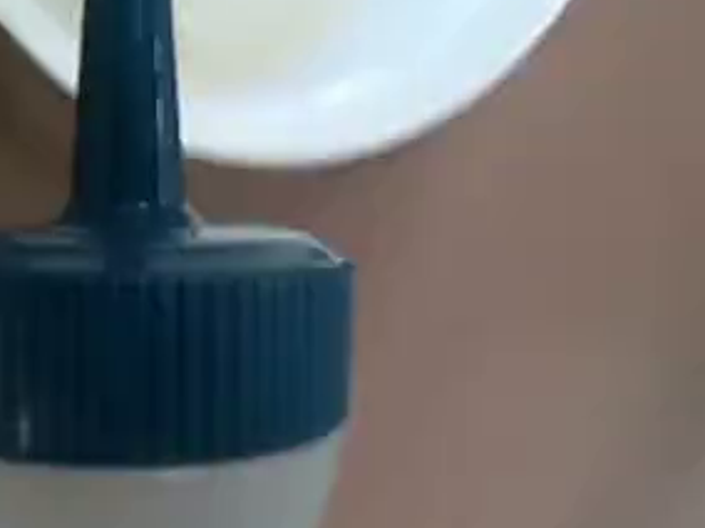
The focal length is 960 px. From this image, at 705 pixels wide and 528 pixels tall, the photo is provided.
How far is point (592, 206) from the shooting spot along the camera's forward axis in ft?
1.08

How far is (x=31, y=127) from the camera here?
232 millimetres

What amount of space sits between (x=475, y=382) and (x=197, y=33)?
0.16 metres

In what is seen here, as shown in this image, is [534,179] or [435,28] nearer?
[435,28]

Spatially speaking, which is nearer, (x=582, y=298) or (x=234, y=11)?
(x=234, y=11)

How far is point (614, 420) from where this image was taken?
374mm

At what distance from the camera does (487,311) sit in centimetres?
32.4

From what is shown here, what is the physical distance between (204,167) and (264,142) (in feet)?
0.08

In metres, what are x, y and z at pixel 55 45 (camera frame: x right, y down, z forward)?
(-0.067, -0.050, 0.212)

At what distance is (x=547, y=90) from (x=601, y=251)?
6.5 centimetres

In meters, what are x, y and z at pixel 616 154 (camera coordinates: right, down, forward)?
(0.084, -0.035, 0.326)

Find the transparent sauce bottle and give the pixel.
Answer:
(122, 499)

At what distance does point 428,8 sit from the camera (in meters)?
0.26

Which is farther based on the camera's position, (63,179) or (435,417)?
(435,417)

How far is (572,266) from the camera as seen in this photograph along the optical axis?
335 mm

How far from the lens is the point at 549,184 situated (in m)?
0.32

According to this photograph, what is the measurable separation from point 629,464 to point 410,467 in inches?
4.01

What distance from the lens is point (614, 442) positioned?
14.87 inches
